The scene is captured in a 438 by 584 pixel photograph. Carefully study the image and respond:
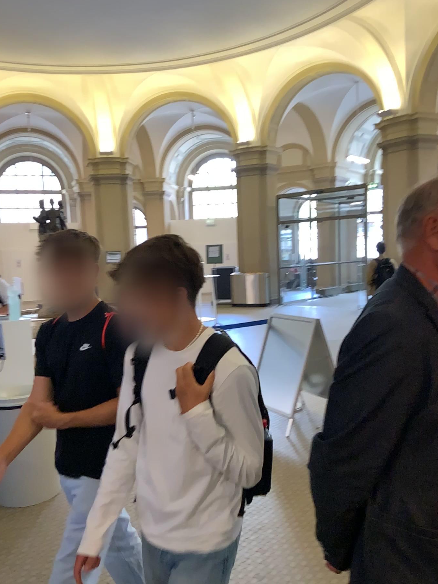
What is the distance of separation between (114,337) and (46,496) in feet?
7.24

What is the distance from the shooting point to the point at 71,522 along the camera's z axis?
1935 mm

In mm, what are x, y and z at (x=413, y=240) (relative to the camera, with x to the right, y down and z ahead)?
(425, -112, 1135)

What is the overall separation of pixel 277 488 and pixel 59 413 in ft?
7.04

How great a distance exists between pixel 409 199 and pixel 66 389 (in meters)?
1.34

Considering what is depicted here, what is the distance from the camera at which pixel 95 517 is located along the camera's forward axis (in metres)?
1.51

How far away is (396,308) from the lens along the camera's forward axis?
1.02m

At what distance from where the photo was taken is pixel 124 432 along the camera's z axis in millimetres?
1595

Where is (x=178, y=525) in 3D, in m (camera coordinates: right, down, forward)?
(-0.11, 0.64, 1.43)

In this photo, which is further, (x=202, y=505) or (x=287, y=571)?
(x=287, y=571)

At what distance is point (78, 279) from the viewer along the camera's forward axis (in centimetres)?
181

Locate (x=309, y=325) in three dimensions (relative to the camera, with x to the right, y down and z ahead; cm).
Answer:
(83, 31, 475)

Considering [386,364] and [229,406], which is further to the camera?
[229,406]

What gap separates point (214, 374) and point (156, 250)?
0.36 m

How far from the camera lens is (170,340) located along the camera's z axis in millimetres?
1459

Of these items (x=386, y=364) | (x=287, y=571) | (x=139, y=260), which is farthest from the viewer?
(x=287, y=571)

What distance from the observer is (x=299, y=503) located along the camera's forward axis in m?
3.21

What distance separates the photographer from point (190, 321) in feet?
4.76

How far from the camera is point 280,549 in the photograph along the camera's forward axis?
2.77 m

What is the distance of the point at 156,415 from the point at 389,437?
687 millimetres

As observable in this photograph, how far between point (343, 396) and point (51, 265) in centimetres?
115

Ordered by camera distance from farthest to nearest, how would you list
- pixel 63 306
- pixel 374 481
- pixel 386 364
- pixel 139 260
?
pixel 63 306 > pixel 139 260 > pixel 374 481 > pixel 386 364
